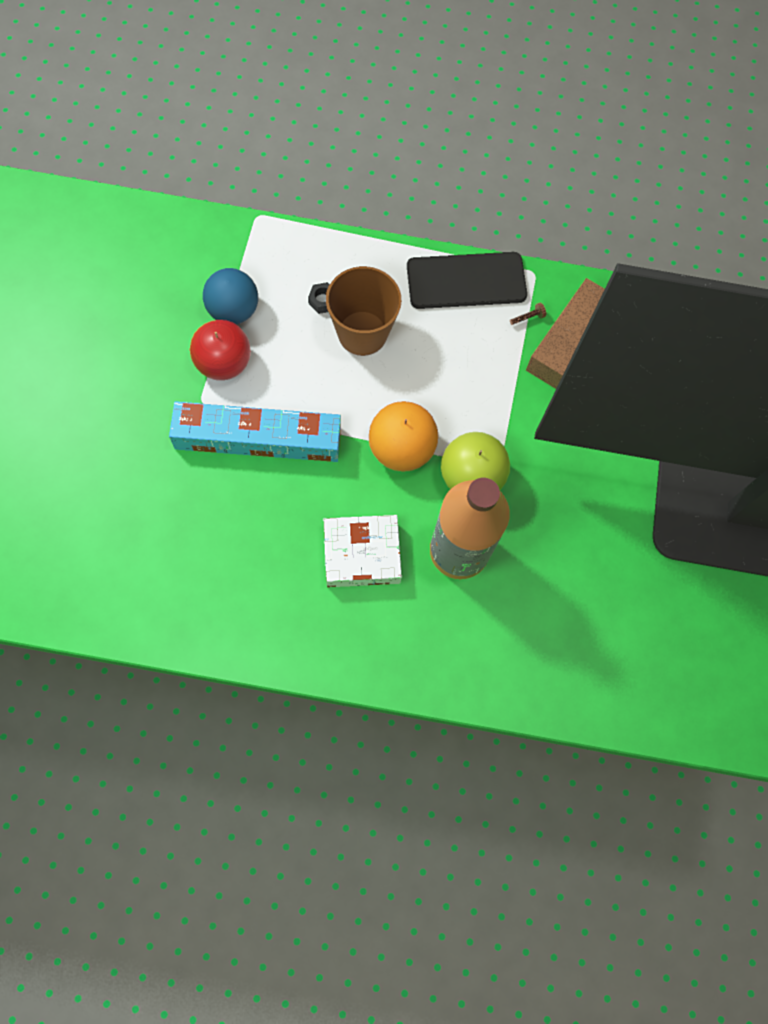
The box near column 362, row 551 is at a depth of 106.9 cm.
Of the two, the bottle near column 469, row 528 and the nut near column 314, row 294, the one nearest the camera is the bottle.
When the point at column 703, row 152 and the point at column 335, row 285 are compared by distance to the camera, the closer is the point at column 335, row 285.
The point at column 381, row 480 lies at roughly 112.7 cm from the camera.
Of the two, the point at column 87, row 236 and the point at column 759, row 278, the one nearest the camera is the point at column 87, row 236.
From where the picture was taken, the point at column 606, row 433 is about 101.1 cm away.
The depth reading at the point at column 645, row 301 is 76.8 cm.
